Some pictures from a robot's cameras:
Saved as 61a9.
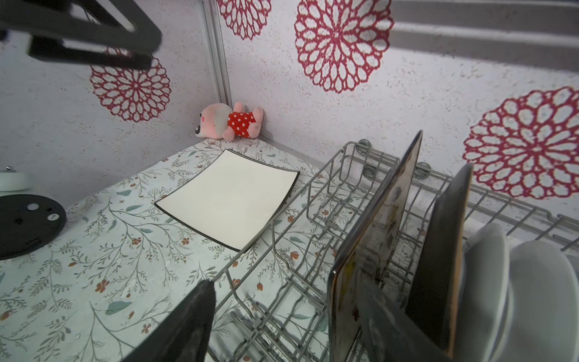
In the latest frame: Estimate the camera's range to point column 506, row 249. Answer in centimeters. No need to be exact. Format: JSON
{"answer_cm": 17}
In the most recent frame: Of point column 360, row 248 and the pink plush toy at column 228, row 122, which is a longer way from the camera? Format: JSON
{"answer": "pink plush toy at column 228, row 122"}
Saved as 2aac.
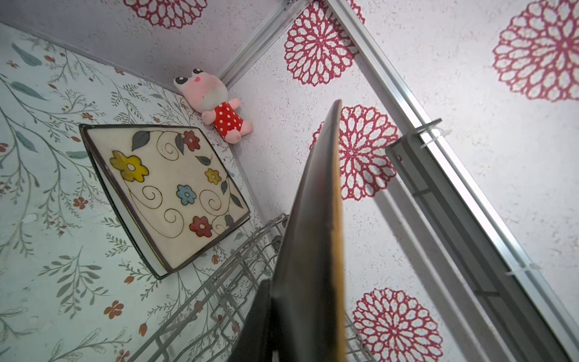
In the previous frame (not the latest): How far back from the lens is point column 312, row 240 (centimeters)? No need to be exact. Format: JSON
{"answer_cm": 38}
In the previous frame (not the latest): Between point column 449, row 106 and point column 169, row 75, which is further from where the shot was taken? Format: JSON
{"answer": "point column 169, row 75"}
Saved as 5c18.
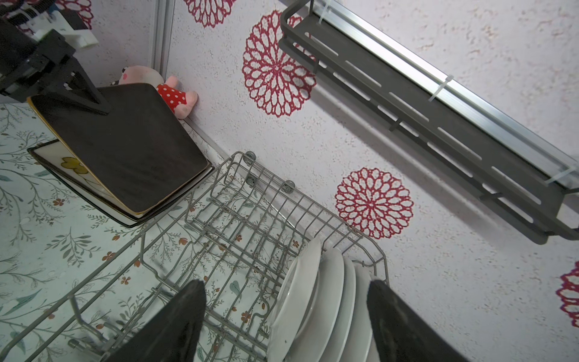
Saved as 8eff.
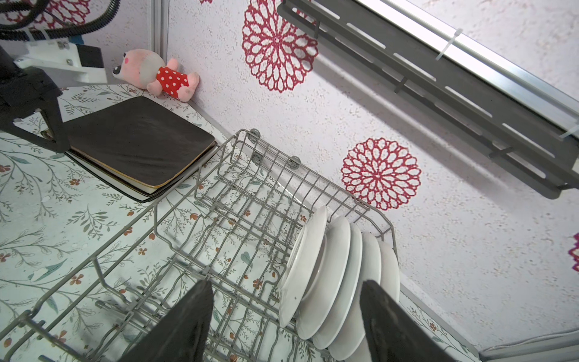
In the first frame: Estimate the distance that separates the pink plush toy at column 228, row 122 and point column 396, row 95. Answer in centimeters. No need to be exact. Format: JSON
{"answer_cm": 44}
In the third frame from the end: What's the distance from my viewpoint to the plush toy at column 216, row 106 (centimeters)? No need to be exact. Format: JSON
{"answer_cm": 53}
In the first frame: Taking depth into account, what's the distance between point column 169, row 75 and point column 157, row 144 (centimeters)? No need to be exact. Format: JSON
{"answer_cm": 18}
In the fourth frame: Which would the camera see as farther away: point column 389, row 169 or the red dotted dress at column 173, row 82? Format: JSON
{"answer": "red dotted dress at column 173, row 82"}
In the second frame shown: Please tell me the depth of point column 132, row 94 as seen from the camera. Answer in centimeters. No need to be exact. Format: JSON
{"answer_cm": 40}
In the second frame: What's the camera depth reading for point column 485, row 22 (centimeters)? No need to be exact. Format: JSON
{"answer_cm": 37}
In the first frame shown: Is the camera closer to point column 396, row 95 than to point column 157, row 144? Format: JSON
{"answer": true}
